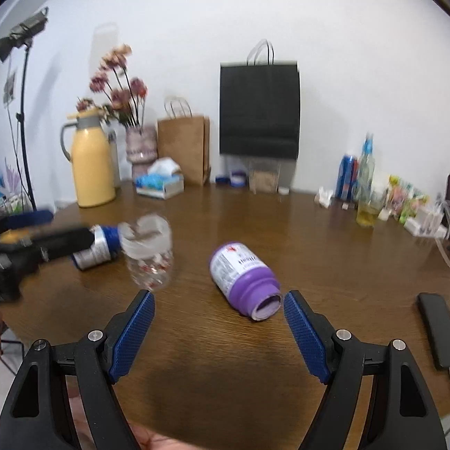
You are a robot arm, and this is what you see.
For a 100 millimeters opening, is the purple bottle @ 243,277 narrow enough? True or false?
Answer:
true
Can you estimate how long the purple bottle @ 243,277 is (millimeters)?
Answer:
close to 108 millimeters
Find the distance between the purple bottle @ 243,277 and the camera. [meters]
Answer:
Maybe 0.229 meters.
